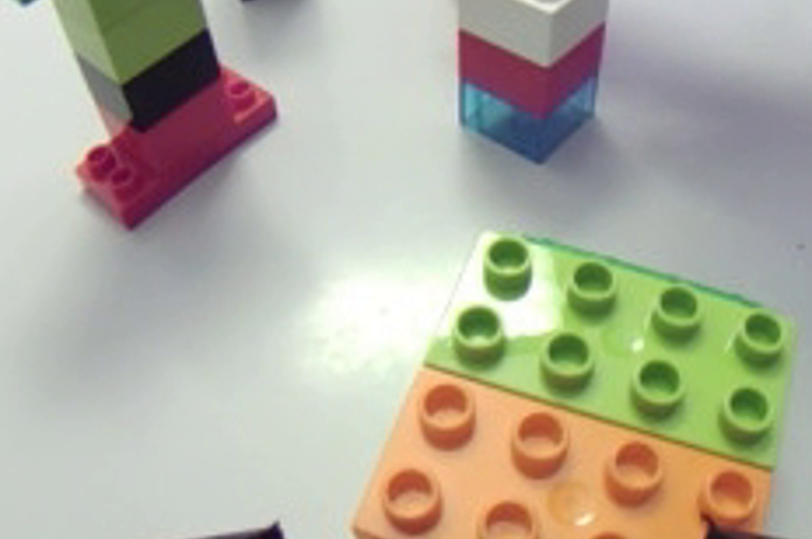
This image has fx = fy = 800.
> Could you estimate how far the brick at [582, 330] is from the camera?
5 inches.
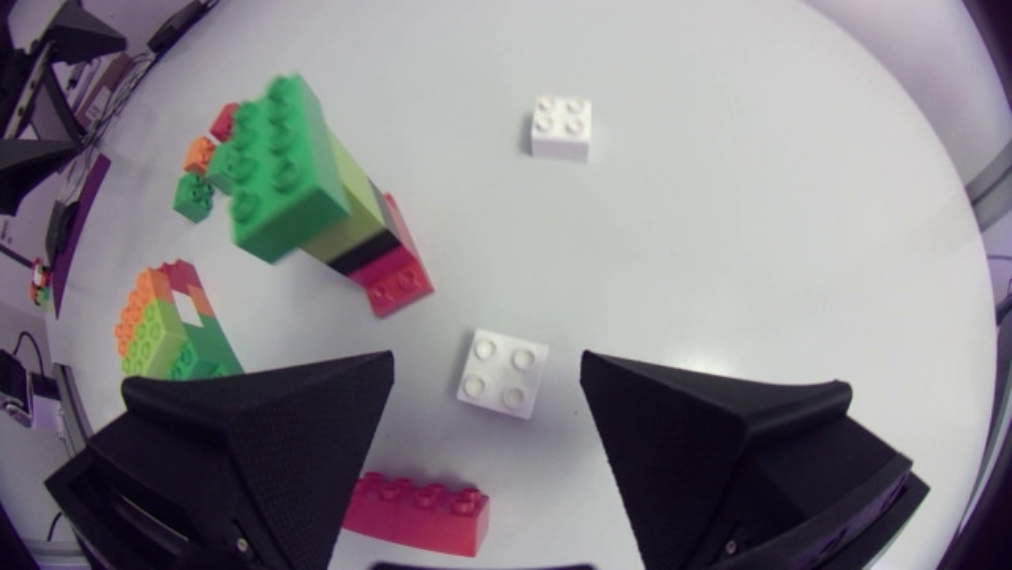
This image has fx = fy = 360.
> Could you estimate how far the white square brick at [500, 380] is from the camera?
6 inches.
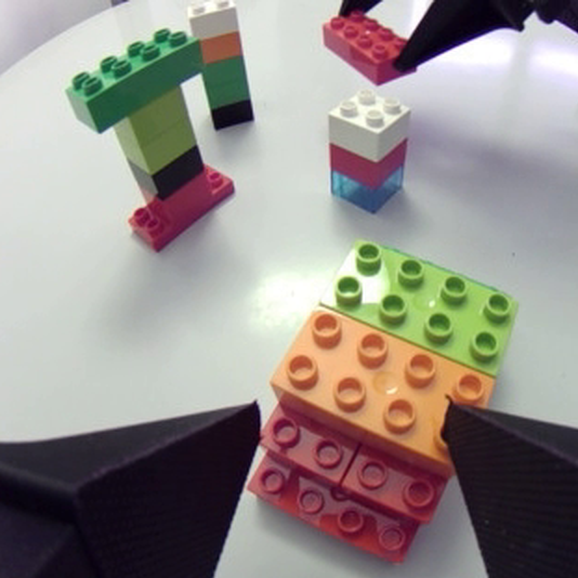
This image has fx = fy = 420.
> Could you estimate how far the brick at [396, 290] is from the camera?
5 inches.
